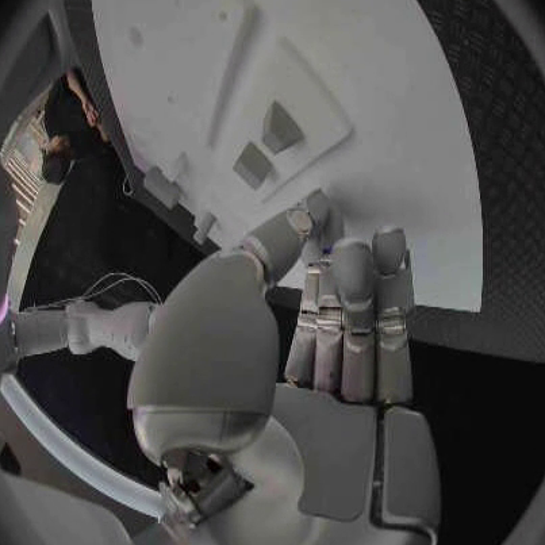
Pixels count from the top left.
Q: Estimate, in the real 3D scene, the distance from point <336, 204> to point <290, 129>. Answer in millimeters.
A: Approximately 55 millimetres.
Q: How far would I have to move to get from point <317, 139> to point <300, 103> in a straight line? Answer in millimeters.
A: Approximately 18 millimetres.
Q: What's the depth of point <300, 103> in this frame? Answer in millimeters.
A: Roughly 79 millimetres from the viewpoint.
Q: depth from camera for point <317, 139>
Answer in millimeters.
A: It's about 90 millimetres away.
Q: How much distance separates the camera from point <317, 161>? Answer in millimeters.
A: Looks like 107 millimetres.
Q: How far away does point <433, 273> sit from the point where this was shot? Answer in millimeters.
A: Roughly 107 millimetres.
